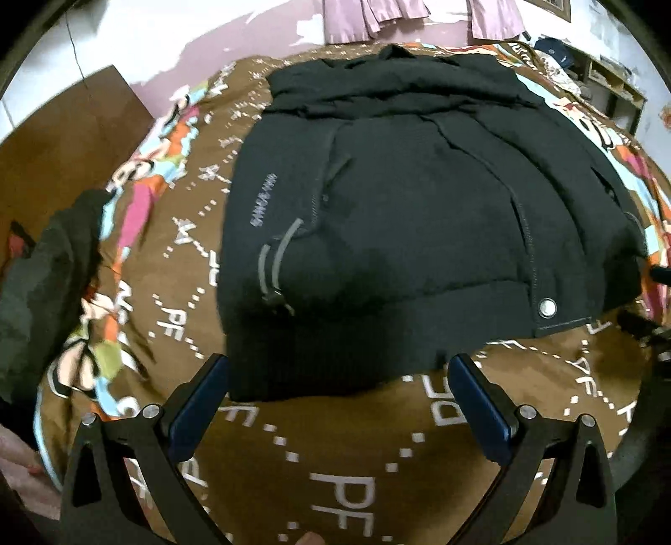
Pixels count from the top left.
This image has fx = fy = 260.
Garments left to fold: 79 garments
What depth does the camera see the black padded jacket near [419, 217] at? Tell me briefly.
Around 14.9 centimetres.
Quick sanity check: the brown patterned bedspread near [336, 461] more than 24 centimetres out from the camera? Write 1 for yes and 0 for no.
0
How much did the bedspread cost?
Can't tell from the photo.
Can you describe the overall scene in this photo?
A black jacket lies folded on a brown bedspread with white letters and a colourful border. Two dark gripper jaws with blue pads reach in from the bottom of the frame. Pinkish-purple fabric and a shelf-like piece of furniture are visible in the background.
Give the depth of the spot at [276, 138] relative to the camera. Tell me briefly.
Depth: 24.1 centimetres.
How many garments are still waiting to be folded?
There are 79 garments left to fold.
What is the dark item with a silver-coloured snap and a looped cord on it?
It is a folded black jacket.
